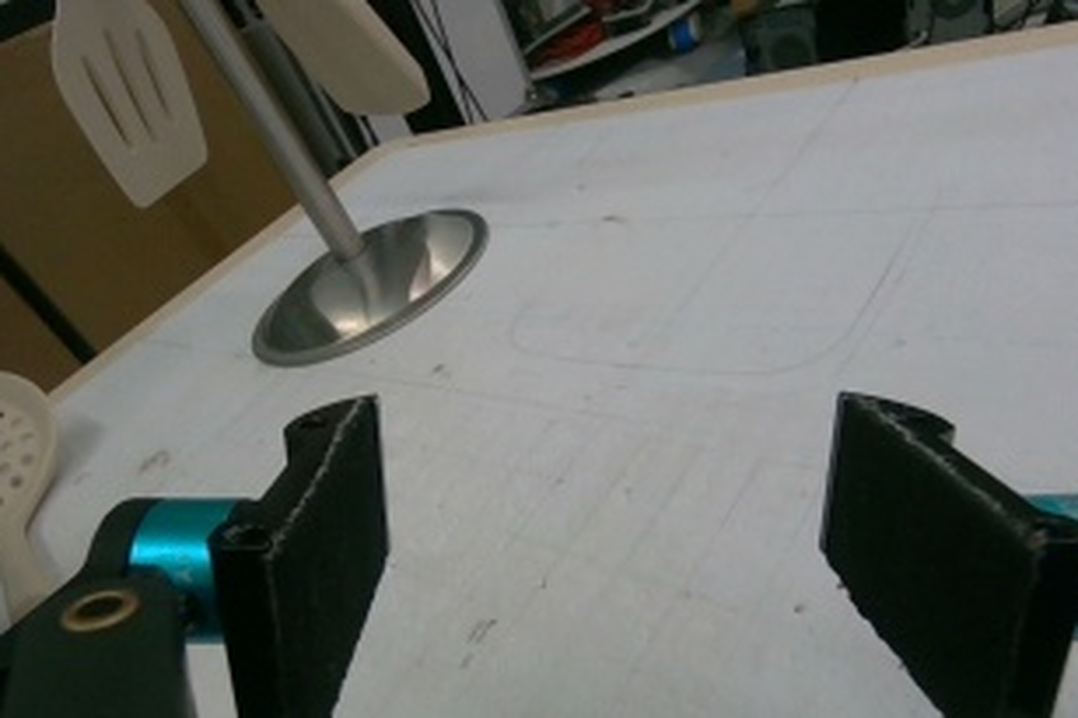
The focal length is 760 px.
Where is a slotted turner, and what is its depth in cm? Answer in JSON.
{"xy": [113, 54], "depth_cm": 36.4}
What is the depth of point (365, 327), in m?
0.380
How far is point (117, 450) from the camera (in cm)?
39.6
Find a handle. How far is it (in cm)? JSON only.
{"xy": [26, 572], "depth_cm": 33.1}
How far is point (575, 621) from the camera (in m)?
0.197
